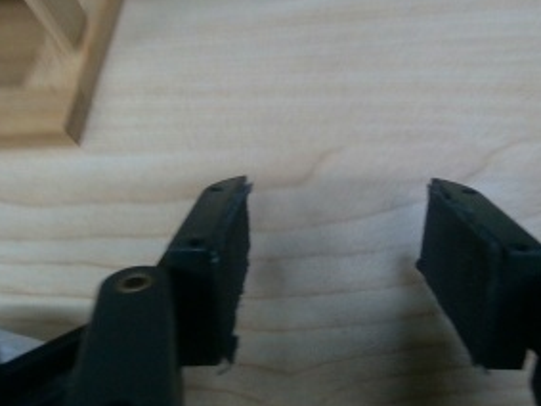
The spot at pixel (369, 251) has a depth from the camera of 11.6 centimetres.
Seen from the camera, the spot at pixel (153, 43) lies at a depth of 16.7 centimetres.
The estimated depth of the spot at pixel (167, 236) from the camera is 12.6 centimetres.
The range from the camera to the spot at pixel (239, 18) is 16.9 centimetres.
